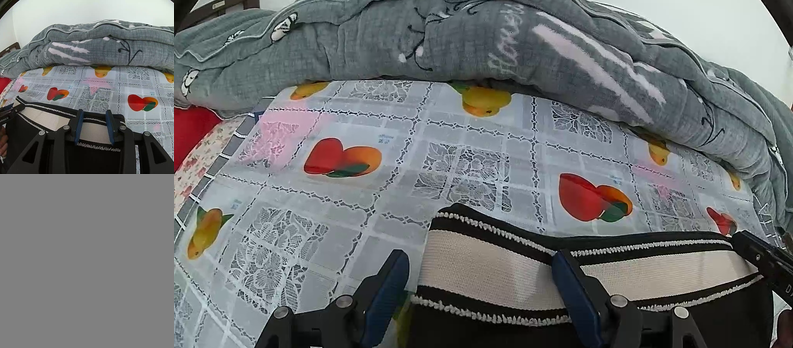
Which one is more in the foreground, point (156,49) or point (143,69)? point (156,49)
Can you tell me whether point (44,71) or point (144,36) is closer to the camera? point (144,36)
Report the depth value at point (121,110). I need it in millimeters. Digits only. 160
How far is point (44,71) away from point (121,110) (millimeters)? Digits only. 344
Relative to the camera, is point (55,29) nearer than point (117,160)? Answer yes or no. No
